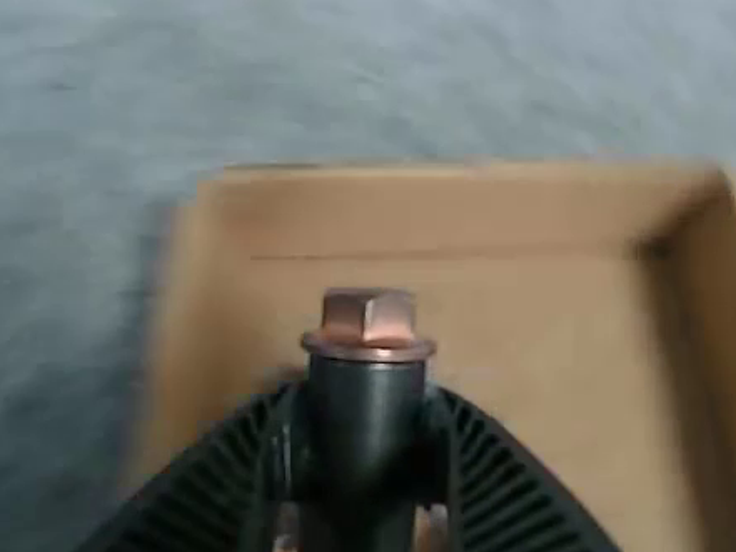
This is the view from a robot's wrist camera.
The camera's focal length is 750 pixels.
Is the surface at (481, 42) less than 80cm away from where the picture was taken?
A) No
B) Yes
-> B
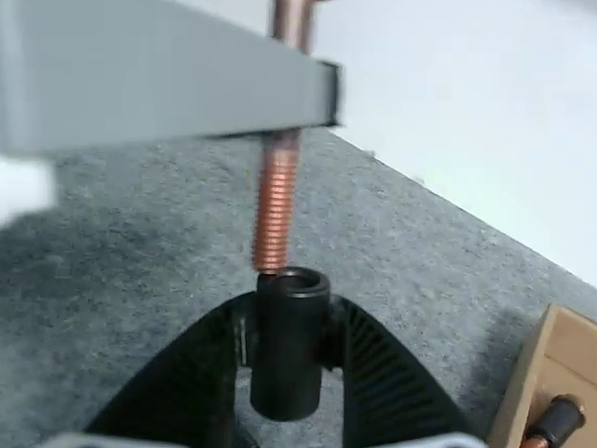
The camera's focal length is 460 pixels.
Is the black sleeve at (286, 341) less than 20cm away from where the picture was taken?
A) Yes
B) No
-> A
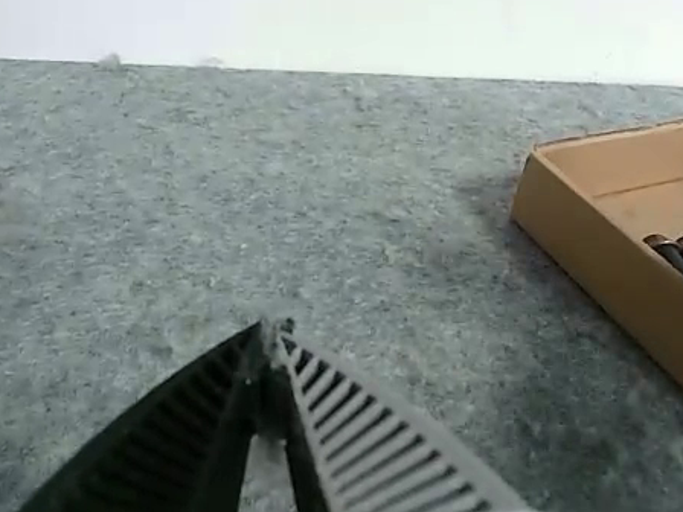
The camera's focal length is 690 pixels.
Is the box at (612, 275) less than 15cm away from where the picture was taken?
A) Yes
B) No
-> B
